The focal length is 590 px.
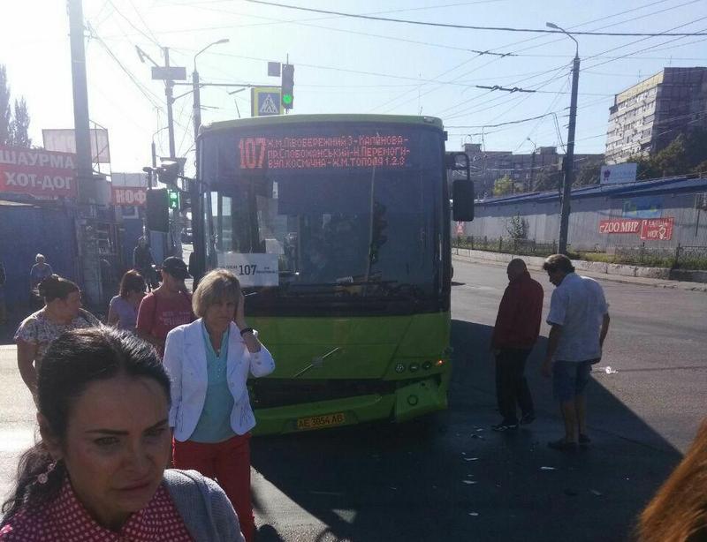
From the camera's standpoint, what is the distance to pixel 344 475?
526 cm

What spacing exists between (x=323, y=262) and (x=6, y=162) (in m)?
17.9

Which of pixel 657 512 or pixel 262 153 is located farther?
pixel 262 153

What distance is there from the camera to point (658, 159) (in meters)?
60.6

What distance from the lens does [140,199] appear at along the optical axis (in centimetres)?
2922

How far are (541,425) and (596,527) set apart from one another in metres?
2.50

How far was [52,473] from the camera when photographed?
4.82ft

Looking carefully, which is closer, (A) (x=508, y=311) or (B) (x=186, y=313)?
(B) (x=186, y=313)

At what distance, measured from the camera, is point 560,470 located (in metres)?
5.32

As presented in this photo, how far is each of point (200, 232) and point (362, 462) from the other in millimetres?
2792

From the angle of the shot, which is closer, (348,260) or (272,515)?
(272,515)

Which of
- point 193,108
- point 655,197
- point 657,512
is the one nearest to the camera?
point 657,512

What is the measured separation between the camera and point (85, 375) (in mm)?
1469

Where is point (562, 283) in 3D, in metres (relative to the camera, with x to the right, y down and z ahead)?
(2.08, 0.13, 5.88)

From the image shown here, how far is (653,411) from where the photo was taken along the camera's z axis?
7.14m

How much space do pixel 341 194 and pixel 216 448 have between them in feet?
9.94

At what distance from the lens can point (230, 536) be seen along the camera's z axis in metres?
1.66

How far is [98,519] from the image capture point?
1.46 meters

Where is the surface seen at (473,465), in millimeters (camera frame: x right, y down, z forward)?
(1106, 1800, 5461)

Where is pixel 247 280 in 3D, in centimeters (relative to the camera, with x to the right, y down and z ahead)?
(-105, 9, 580)

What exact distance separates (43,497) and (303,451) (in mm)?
4641

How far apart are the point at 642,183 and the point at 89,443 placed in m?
42.0

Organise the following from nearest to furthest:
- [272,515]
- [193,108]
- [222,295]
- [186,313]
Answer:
[222,295]
[272,515]
[186,313]
[193,108]
